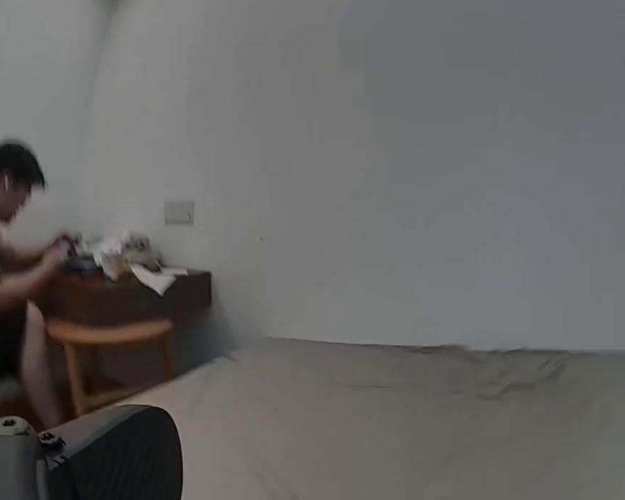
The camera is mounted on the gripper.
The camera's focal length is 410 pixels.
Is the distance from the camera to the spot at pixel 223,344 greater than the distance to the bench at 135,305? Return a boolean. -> True
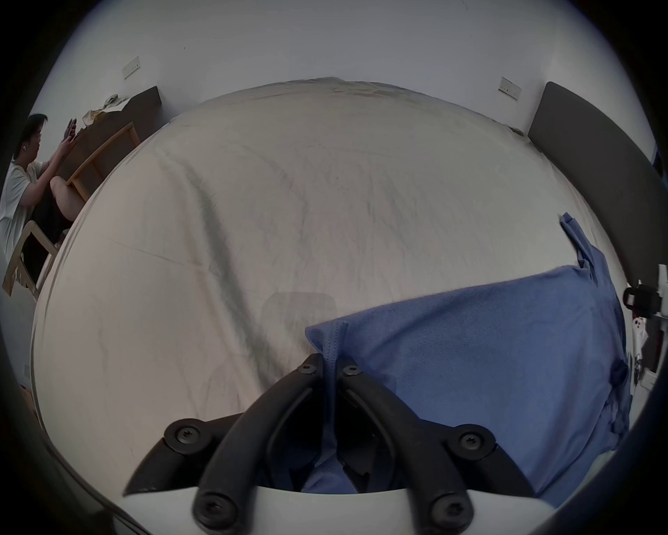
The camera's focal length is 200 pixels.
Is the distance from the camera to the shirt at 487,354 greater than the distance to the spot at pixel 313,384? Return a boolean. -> True
